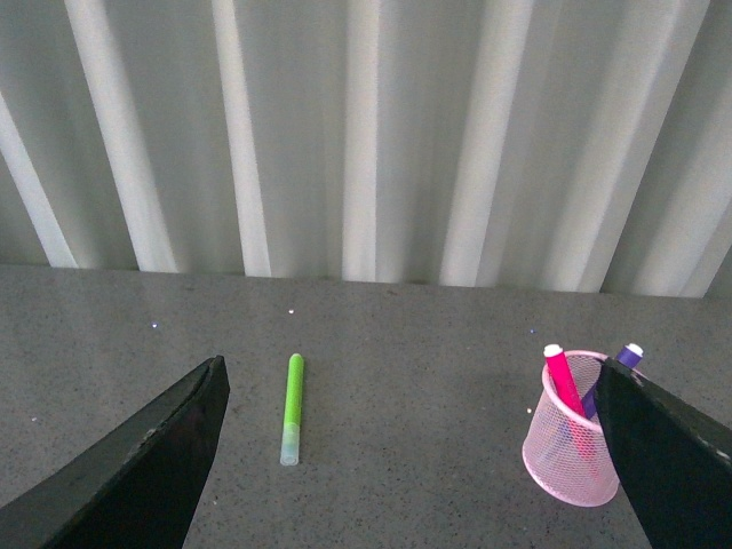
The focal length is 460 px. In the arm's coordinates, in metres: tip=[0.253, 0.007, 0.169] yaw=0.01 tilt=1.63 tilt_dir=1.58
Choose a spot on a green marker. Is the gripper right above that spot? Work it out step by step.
Green marker: at (293, 400)
Spot straight below the gripper: below the picture
Error right in the picture ≈ -0.075 m
Error up in the picture ≈ 0.271 m
Picture right, in the arm's axes = (cos(yaw), sin(yaw)) = (cos(0.01), sin(0.01)) = (1.000, 0.010)
Picture up, in the arm's axes = (-sin(yaw), cos(yaw)) = (-0.010, 1.000)
Move = error right × picture right + error up × picture up = -0.075 × (1.000, 0.010) + 0.271 × (-0.010, 1.000) = (-0.078, 0.270) m
New position = tip + move = (0.253, 0.007) + (-0.078, 0.270) = (0.175, 0.277) m
Length of the move = √((-0.078)² + 0.270²) = 0.281 m
Lined up (within 0.02 m)? 0.281 ≥ 0.02, so no
